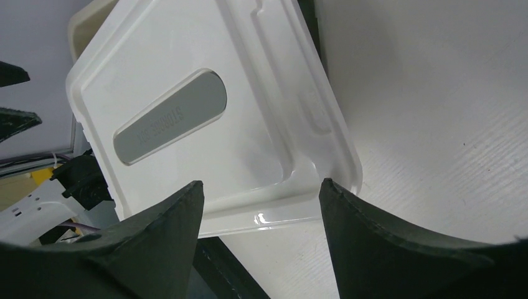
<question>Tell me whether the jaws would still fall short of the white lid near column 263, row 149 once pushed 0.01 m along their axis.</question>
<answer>yep</answer>
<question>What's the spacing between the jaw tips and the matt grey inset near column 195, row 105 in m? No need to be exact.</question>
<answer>The fingertips are 0.08 m from the matt grey inset near column 195, row 105.</answer>
